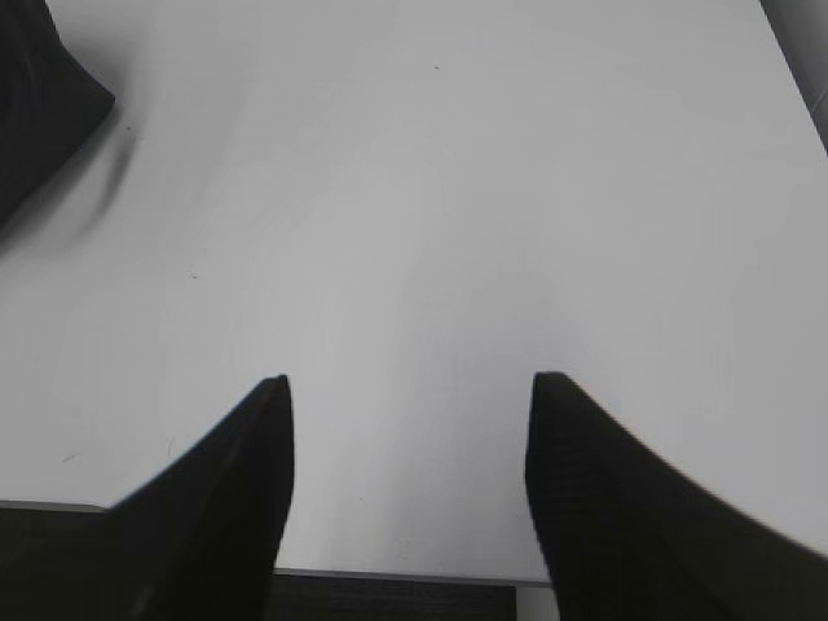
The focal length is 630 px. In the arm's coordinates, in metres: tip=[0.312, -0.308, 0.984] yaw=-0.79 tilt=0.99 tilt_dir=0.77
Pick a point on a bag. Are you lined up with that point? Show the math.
Bag: at (45, 109)
Where the gripper would land if lowered straight down: (397, 586)
Offset right in the picture ≈ -0.225 m
Offset up in the picture ≈ 0.275 m
Picture right, in the arm's axes = (cos(yaw), sin(yaw)) = (cos(-0.79), sin(-0.79)) = (0.704, -0.710)
Picture up, in the arm's axes = (-sin(yaw), cos(yaw)) = (0.710, 0.704)
Move = offset right * picture right + offset up * picture up = -0.225 * (0.704, -0.710) + 0.275 * (0.710, 0.704) = (0.037, 0.353) m
New position = tip + move = (0.312, -0.308) + (0.037, 0.353) = (0.349, 0.045) m
Length of the move = sqrt(0.037^2 + 0.353^2) = 0.355 m
Lined up (within 0.02 m)? 0.355 >= 0.02, so no
